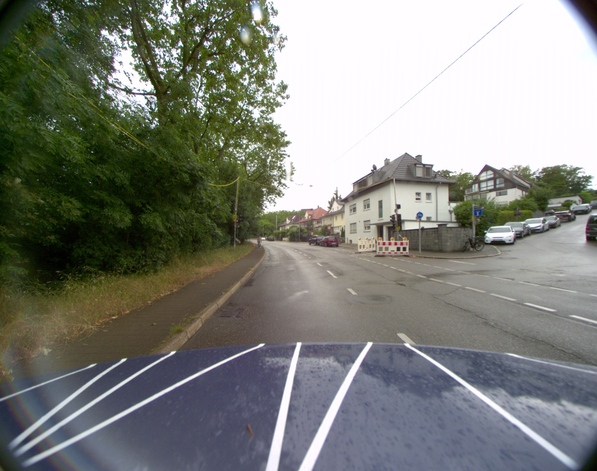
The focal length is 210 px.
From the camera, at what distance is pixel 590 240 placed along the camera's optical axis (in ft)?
53.3

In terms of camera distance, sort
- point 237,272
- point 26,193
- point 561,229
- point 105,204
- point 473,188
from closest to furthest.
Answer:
point 26,193
point 105,204
point 237,272
point 561,229
point 473,188

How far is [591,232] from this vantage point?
1570cm

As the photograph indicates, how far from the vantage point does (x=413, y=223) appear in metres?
20.5

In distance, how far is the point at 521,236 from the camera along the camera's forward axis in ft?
66.6

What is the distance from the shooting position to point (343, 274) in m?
8.85

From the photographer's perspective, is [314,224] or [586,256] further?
[314,224]

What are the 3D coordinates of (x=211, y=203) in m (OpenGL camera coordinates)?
(-3.16, 1.24, -7.52)

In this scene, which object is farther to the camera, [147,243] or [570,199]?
[570,199]

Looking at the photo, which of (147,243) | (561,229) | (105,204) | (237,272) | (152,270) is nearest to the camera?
(105,204)

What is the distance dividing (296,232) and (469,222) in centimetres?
3972

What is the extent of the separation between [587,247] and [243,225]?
25.4 meters

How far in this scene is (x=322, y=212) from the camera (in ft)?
244

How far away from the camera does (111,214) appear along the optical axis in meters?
4.89

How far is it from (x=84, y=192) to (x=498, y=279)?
12.0 m

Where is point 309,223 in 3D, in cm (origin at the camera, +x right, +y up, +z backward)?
(299, 428, -6384)

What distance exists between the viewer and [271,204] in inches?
1216

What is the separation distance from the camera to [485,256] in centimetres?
1256

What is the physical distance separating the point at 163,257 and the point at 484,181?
69.2m

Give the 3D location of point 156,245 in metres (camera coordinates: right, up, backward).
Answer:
(-4.52, -0.25, -6.62)

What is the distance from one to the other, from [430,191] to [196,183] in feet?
87.7

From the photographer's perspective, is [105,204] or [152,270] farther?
[152,270]

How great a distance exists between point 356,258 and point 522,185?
6034cm
